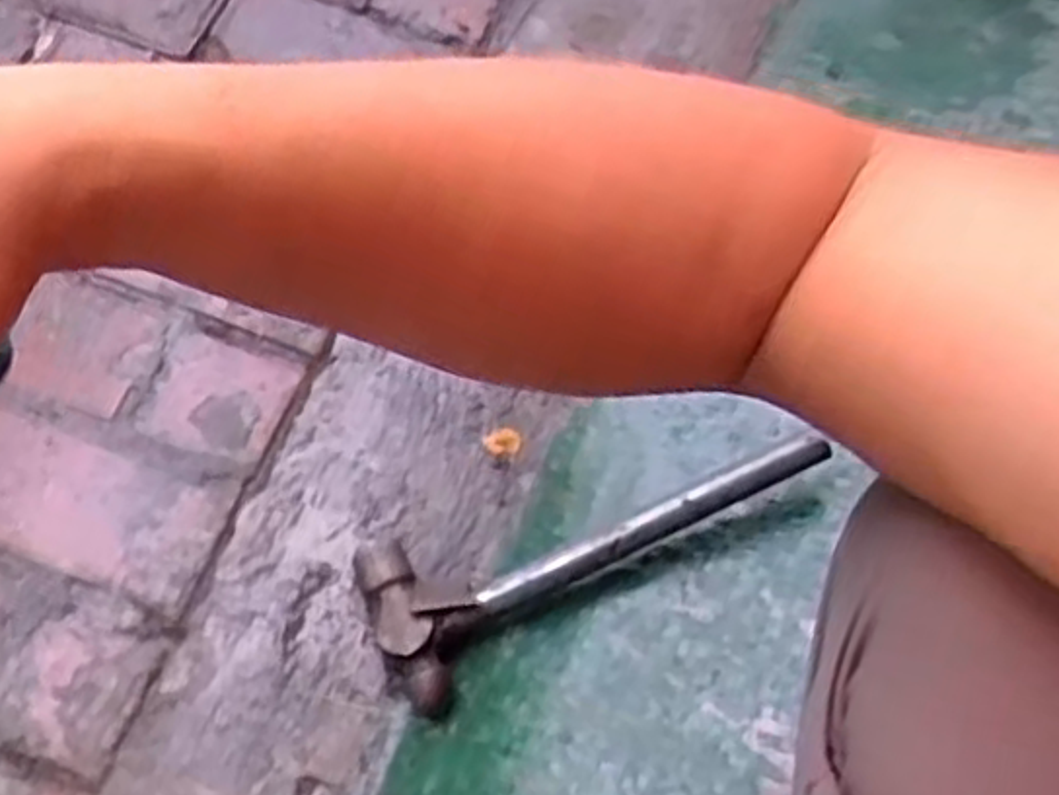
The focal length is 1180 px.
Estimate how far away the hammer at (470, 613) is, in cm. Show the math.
Edges: (353, 572), (832, 455)
True size across the line of sight ≈ 34.1 cm
Size in the image = √((832 − 353)² + (572 − 455)²) = 493 px
Distance from the camera = focal length × true size / size in the image = 1180 × 34.1 / 493 = 81.6 cm
